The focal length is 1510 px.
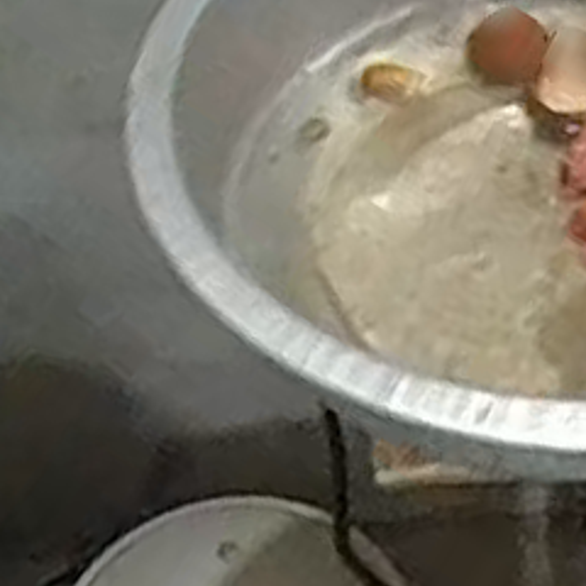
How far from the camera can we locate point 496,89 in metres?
0.82

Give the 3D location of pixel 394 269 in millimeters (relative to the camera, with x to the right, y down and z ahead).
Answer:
(51, -12, 760)

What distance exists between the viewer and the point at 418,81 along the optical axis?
83.1 centimetres

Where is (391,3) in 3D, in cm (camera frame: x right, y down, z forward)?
(5.7, -16.7, 86.3)

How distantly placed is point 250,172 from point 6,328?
1.797ft

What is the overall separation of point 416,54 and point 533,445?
0.33 metres

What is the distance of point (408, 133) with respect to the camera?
0.82m

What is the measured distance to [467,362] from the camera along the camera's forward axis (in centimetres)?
72.3

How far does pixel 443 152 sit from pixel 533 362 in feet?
0.48

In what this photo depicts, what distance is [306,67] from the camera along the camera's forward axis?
84.0 cm

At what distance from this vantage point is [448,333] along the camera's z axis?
73.4 centimetres

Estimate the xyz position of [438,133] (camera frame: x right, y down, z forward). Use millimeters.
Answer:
(79, -87, 817)

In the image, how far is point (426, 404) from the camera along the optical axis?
58.8 centimetres

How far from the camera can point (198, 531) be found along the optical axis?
1307 millimetres

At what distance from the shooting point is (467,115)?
2.686 ft
